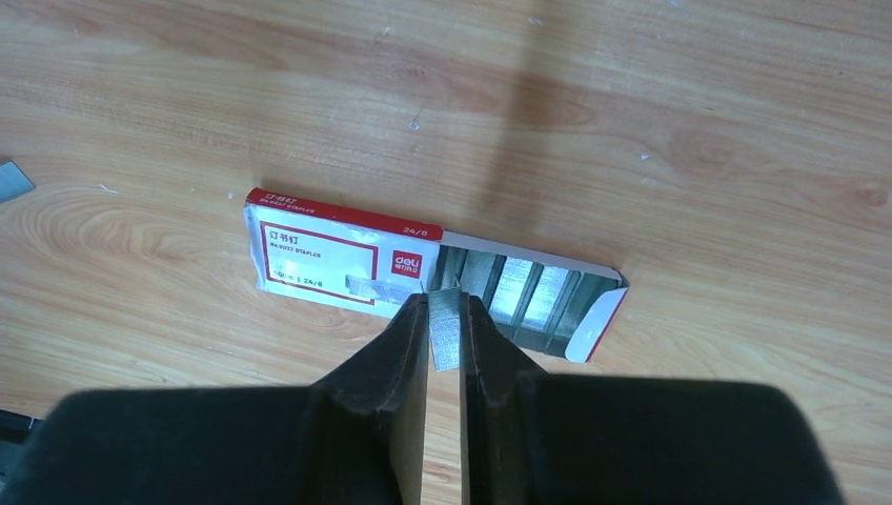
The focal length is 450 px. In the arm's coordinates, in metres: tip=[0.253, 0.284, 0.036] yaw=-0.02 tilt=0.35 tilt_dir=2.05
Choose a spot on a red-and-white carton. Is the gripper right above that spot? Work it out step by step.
Red-and-white carton: pixel (337, 253)
Going straight down, the gripper lands at: (430, 284)
Offset right in the image ≈ -0.033 m
Offset up in the image ≈ 0.010 m
Image right, in the arm's axes = (cos(yaw), sin(yaw)) = (cos(-0.02), sin(-0.02)) = (1.000, -0.020)
Image up, in the arm's axes = (-sin(yaw), cos(yaw)) = (0.020, 1.000)
Move = offset right * image right + offset up * image up = -0.033 * (1.000, -0.020) + 0.010 * (0.020, 1.000) = (-0.033, 0.011) m
New position = tip + move = (0.253, 0.284) + (-0.033, 0.011) = (0.220, 0.295) m
Length of the move = sqrt((-0.033)^2 + 0.011^2) = 0.035 m
Lined up (within 0.02 m)? 0.035 >= 0.02, so no
